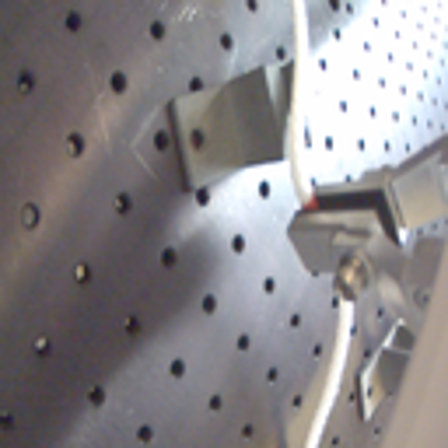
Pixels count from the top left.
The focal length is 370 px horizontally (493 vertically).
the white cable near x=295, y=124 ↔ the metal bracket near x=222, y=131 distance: 3.3 cm
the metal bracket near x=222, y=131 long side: 4.4 cm
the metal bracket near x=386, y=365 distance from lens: 23.2 cm
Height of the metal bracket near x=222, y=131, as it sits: 2.8 cm
